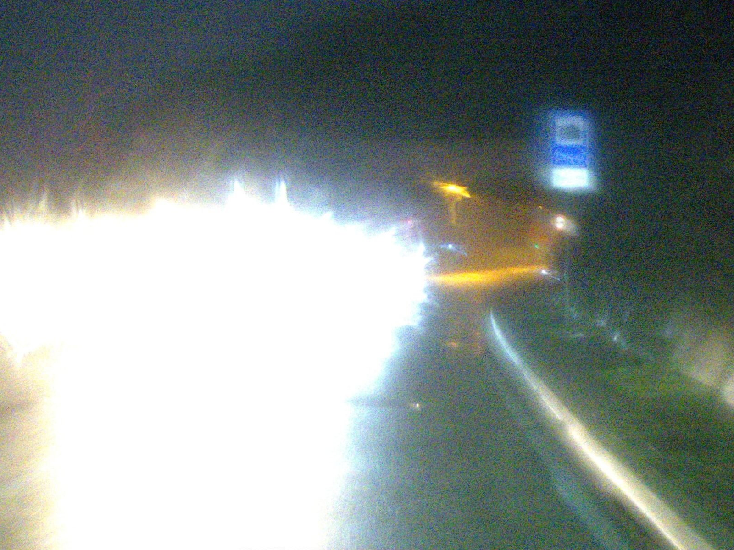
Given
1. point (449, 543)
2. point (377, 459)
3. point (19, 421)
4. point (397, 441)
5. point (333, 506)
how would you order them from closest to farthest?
point (449, 543)
point (333, 506)
point (377, 459)
point (397, 441)
point (19, 421)

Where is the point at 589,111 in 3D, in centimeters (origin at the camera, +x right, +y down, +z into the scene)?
(362, -265, 2552)

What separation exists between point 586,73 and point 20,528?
18412 millimetres

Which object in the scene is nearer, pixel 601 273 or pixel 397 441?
pixel 397 441

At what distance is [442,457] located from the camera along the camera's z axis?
11.9 m

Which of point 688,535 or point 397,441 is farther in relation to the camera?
point 397,441

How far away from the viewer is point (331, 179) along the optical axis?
253 ft

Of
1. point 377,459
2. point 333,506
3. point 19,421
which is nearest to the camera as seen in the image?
point 333,506

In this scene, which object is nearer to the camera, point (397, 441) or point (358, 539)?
point (358, 539)

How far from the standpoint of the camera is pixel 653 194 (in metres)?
25.5

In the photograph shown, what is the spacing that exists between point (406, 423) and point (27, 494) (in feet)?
15.1

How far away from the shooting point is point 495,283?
2588cm

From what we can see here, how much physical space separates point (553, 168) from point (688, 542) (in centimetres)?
1800

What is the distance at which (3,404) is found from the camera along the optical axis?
14.3m

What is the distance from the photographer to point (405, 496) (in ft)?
32.5

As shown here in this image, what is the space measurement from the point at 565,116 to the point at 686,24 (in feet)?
7.84

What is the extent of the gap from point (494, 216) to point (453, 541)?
17.9 meters

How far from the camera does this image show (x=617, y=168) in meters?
25.5

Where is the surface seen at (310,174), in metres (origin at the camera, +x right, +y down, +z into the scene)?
(-2.81, -5.01, 78.88)

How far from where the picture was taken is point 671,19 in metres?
25.1

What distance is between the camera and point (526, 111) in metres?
25.6

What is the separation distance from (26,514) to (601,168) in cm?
1779

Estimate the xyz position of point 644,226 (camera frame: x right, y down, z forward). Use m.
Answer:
(4.49, -0.78, 25.44)
